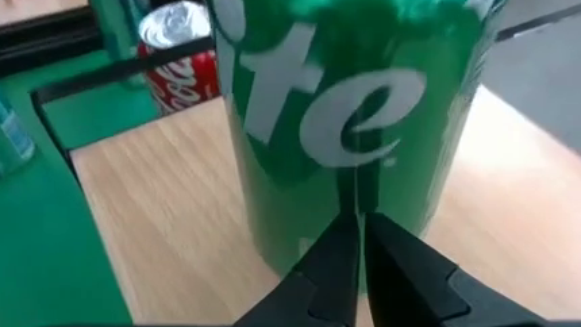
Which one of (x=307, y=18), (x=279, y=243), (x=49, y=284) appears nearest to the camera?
(x=307, y=18)

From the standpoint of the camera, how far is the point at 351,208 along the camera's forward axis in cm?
11.0

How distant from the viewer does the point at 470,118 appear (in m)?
0.212

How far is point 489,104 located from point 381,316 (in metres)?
0.169

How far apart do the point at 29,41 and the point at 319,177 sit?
0.528m

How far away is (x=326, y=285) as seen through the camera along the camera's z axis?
0.225 feet

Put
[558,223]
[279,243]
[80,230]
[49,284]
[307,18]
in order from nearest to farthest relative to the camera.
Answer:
[307,18] → [279,243] → [558,223] → [49,284] → [80,230]

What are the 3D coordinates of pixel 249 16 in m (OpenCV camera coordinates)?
(-0.008, -0.027, 0.083)

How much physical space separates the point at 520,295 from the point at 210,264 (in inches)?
4.43

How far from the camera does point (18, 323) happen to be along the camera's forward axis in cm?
30.4

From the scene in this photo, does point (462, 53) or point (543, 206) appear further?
point (543, 206)

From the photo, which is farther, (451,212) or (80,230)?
(80,230)

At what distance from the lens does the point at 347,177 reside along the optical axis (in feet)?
0.334

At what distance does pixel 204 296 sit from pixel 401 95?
0.343 feet

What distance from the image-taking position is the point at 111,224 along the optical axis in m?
0.177

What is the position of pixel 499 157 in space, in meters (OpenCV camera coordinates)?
(0.096, -0.003, 0.194)

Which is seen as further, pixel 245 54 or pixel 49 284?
pixel 49 284

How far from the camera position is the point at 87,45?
20.36 inches

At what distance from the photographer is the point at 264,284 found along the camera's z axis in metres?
0.158

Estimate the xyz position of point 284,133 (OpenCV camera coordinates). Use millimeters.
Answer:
(-1, -7, 97)

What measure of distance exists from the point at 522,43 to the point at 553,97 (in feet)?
1.297

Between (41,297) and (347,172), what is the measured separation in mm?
297

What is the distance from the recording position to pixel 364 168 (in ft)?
0.328
